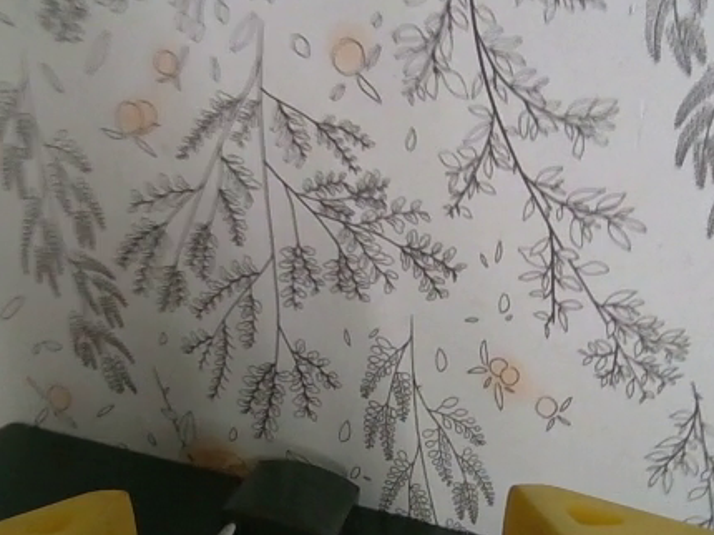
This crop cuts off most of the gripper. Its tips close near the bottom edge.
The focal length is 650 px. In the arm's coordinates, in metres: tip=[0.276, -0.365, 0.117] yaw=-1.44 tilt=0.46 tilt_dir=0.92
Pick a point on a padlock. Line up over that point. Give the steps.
Padlock: pixel (291, 500)
Going straight down, the gripper lands at: (427, 357)
Offset right in the picture ~ -0.032 m
Offset up in the picture ~ -0.035 m
Picture right, in the arm's axes = (cos(yaw), sin(yaw)) = (cos(-1.44), sin(-1.44)) = (0.130, -0.991)
Picture up, in the arm's axes = (-sin(yaw), cos(yaw)) = (0.991, 0.130)
Move = offset right * picture right + offset up * picture up = -0.032 * (0.130, -0.991) + (-0.035) * (0.991, 0.130) = (-0.039, 0.027) m
Target = tip + move = (0.276, -0.365) + (-0.039, 0.027) = (0.237, -0.338) m
Distance to move = sqrt((-0.039)**2 + 0.027**2) = 0.047 m
Already lined up (within 0.02 m)? 0.047 >= 0.02, so no
